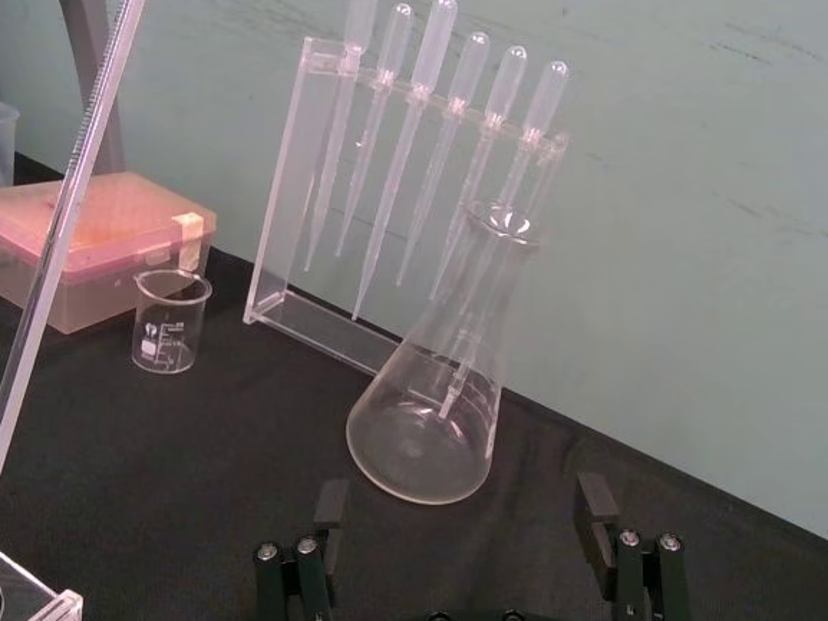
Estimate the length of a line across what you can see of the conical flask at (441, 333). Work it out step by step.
Actual size: about 15.5 cm
Endpoints: (407, 499), (469, 205)
Size in the image = sqrt((469 - 407)^2 + (499 - 205)^2) = 300 px
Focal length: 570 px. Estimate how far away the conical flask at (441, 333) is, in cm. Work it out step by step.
Distance = focal length * actual size / size in the image = 570 * 15.5 / 300 = 29.4 cm
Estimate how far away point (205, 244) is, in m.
0.401
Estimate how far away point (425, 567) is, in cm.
26.8
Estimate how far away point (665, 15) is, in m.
0.533
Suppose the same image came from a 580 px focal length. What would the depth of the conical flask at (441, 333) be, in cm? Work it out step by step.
Distance = focal length * actual size / size in the image = 580 * 15.5 / 300 = 30.0 cm
